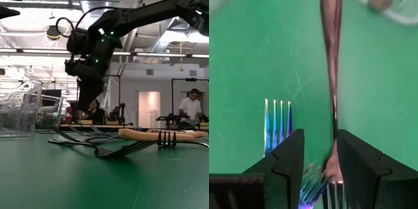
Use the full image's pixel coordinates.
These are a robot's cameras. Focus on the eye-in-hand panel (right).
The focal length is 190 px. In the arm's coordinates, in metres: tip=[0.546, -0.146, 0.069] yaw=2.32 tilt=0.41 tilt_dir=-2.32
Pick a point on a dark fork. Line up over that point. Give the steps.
Dark fork: at (333, 69)
Where the gripper would land: (314, 128)
Error right in the image ≈ 0.016 m
Error up in the image ≈ 0.057 m
Image right, in the arm's axes = (cos(yaw), sin(yaw)) = (cos(2.32), sin(2.32)) = (-0.681, 0.732)
Image up, in the arm's axes = (-sin(yaw), cos(yaw)) = (-0.732, -0.681)
Move = error right · image right + error up · image up = 0.016 · (-0.681, 0.732) + 0.057 · (-0.732, -0.681) = (-0.053, -0.027) m
Target = tip + move = (0.546, -0.146) + (-0.053, -0.027) = (0.493, -0.173) m
Distance to move = √((-0.053)² + (-0.027)²) = 0.059 m
Lined up before moving (within 0.02 m)? 0.059 ≥ 0.02, so no
